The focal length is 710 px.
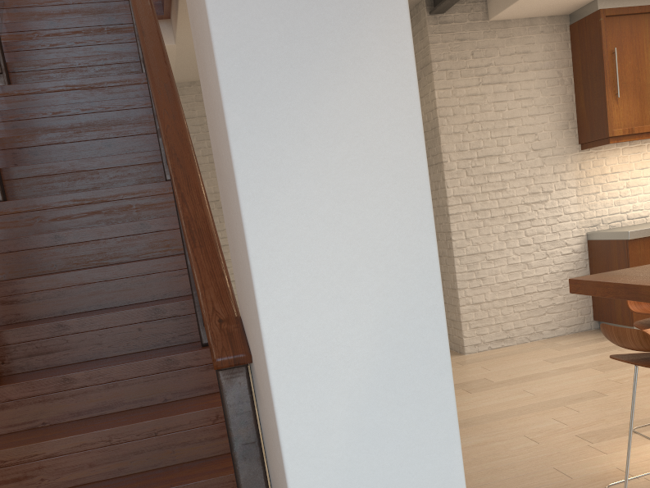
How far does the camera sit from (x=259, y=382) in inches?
73.0

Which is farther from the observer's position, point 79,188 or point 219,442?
point 79,188

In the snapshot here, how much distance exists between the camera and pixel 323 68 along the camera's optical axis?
5.41 feet

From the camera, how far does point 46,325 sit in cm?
303

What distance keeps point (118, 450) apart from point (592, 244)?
512cm

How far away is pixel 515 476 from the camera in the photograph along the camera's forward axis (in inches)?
133

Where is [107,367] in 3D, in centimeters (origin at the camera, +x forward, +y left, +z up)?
(284, 86, -49)

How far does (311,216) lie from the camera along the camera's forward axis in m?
1.64

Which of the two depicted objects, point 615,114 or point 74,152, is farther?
point 615,114

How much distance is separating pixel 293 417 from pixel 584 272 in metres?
5.54

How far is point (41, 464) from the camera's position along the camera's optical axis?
8.35 ft

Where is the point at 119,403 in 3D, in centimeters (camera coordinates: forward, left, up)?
(285, 83, -64)

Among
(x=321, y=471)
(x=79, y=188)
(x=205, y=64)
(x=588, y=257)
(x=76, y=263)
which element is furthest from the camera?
(x=588, y=257)

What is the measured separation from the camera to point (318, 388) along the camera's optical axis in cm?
165

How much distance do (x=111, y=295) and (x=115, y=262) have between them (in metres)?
0.29

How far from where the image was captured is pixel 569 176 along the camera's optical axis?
21.5ft

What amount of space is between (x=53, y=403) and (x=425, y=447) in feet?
5.62

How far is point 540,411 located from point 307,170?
3.28 m

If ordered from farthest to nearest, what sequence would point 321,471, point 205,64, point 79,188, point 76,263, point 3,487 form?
point 79,188 > point 76,263 > point 3,487 > point 205,64 > point 321,471

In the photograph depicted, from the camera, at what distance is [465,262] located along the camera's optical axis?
6.33 m

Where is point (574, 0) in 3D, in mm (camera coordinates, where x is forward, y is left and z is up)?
(6076, -2025, 1949)

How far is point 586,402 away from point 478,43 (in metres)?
3.34
